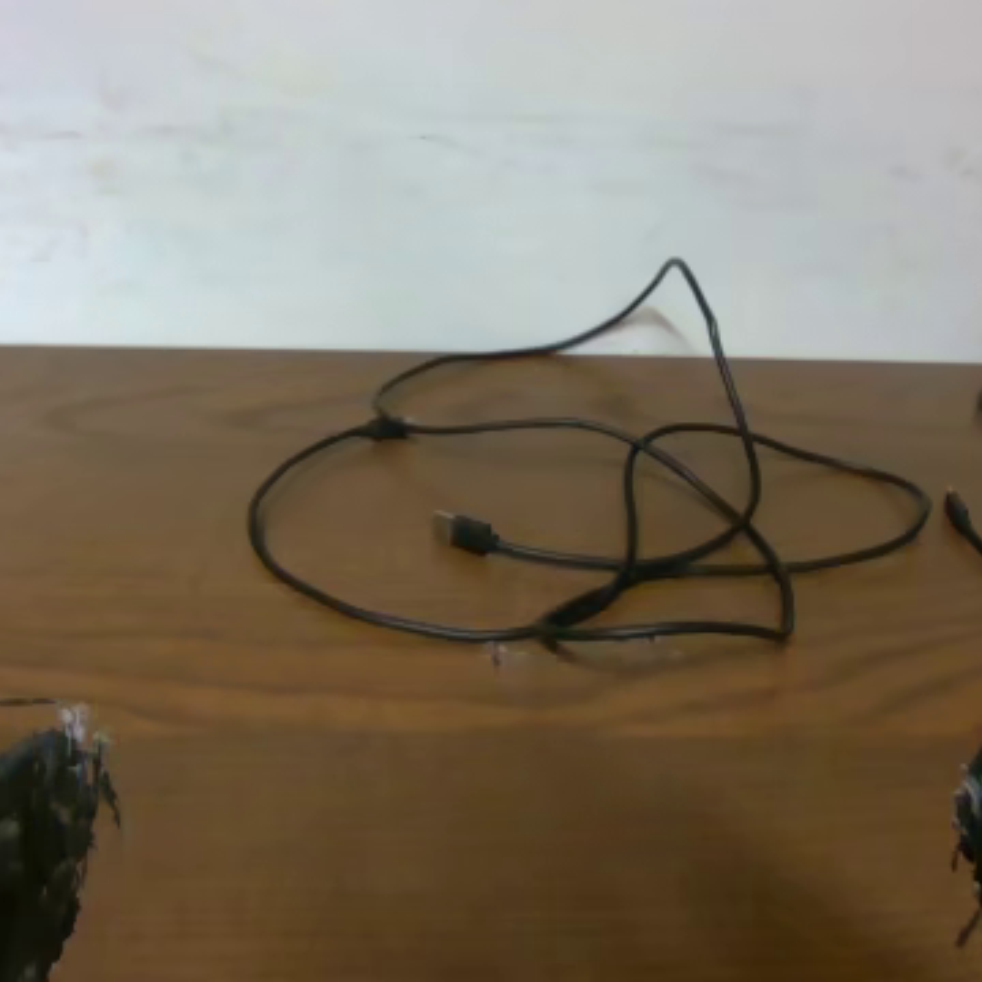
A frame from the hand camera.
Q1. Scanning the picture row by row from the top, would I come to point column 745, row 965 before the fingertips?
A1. no

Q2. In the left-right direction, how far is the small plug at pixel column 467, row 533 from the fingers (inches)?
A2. 0.8 to the left

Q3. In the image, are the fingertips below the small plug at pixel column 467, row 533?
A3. yes

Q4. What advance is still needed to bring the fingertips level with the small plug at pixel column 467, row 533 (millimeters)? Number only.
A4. 299

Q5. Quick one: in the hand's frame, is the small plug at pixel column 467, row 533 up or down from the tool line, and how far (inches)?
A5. 4.8 down

